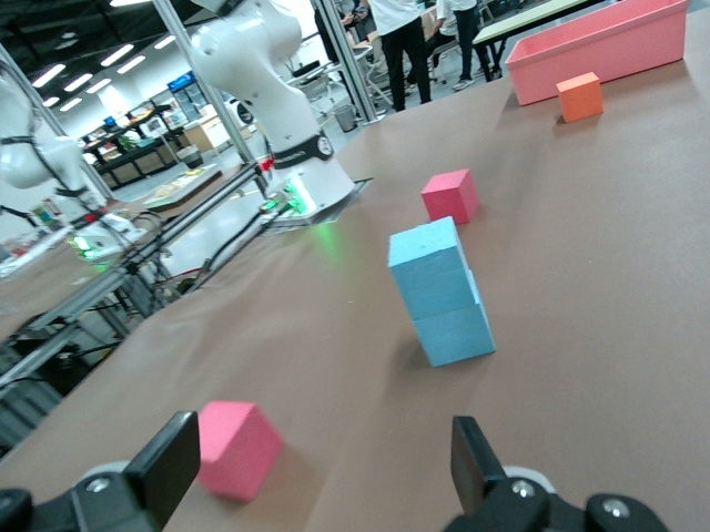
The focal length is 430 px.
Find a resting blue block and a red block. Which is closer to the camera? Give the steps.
Resting blue block: at (427, 261), depth ≈ 35.8 cm
Red block: at (449, 194), depth ≈ 61.8 cm
Compare the depths: 35.8 < 61.8
Closer: resting blue block
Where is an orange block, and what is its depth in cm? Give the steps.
Pixel: (580, 93)
Edges: (575, 78), (586, 116)
Apparent size = √((586 - 575)² + (116 - 78)²) = 40 px
True size ≈ 7.2 cm
Depth = focal length · true size / apparent size = 430 · 7.2 / 40 = 77.4 cm
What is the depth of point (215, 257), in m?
0.907
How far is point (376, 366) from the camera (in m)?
0.456
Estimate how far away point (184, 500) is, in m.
0.405
